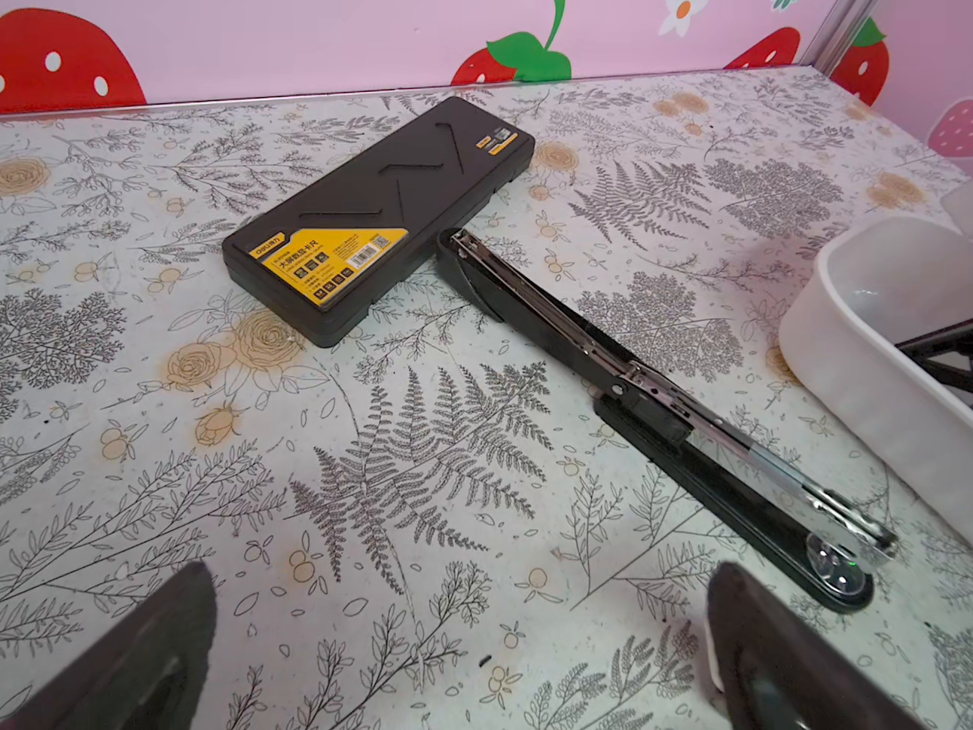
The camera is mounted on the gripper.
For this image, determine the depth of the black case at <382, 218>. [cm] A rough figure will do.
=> 34cm
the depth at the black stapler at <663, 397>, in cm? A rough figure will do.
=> 28cm
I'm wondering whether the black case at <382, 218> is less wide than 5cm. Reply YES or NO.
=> NO
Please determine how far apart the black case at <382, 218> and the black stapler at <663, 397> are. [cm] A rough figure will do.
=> 20cm
